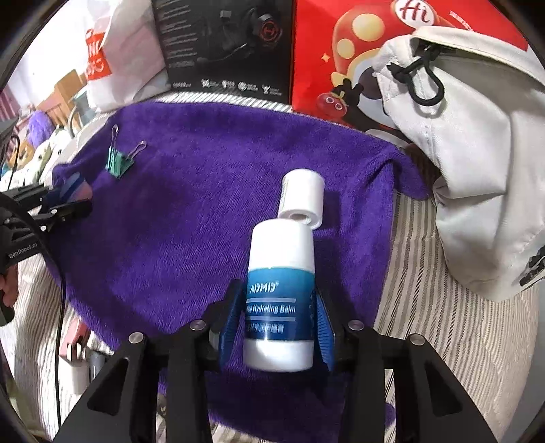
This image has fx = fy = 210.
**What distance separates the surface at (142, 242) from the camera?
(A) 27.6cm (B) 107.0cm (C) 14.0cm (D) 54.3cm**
(C)

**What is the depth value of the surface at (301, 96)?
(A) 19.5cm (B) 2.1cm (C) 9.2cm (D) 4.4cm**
(A)

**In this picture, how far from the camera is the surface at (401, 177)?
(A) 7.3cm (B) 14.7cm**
(B)

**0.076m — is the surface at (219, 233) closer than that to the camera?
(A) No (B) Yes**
(A)

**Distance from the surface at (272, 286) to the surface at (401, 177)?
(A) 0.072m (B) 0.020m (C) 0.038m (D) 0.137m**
(D)

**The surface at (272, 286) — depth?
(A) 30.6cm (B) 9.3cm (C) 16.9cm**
(B)

